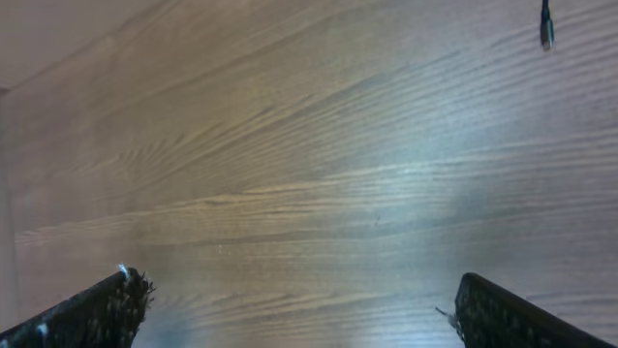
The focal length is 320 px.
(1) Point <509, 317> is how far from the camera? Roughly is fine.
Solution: 0.07 m
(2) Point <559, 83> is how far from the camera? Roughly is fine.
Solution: 0.33 m
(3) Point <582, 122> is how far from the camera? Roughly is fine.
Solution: 0.32 m
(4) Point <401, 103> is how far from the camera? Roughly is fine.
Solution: 0.40 m
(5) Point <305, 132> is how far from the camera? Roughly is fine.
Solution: 0.45 m
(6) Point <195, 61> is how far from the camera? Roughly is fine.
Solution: 0.54 m
